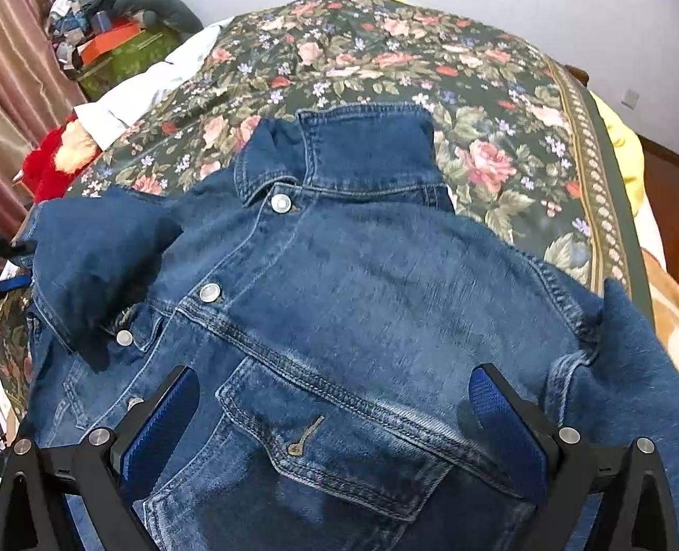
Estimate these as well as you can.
(1) Could you work out the distance between the floral green bedspread at 514,139 and the chest pocket at 330,448? Report lengths in cm. Format: JSON
Solution: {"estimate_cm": 29.9}
(2) The dark blue button-front denim jacket at 357,296 closer than 9 centimetres to the lens? Format: JSON
Solution: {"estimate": false}
(3) Report the point-to-point distance between point 484,259 and point 334,318. Report lengths in cm. Format: JSON
Solution: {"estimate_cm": 10.0}
(4) does the chest pocket at 330,448 sit further than 6 centimetres away from the lens
Format: JSON
Solution: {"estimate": true}
(5) Is point 89,145 nearer the camera than point 484,259 is? Format: JSON
Solution: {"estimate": false}
